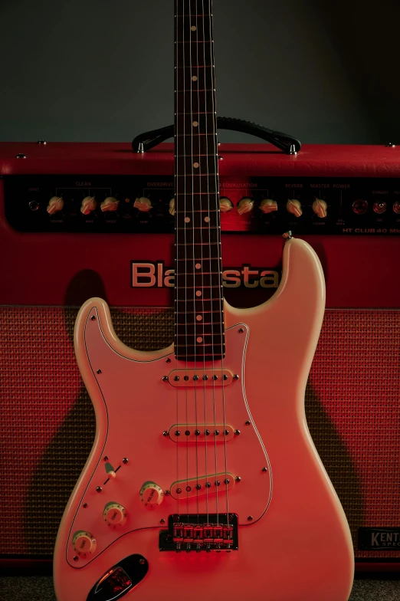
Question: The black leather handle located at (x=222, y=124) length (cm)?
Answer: 20.2

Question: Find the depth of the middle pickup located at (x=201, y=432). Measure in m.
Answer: 0.985

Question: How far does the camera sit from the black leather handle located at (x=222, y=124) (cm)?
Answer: 106.9

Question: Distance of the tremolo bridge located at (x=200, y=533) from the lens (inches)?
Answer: 38.1

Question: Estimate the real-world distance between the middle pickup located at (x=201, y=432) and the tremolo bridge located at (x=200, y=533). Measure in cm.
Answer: 11.0

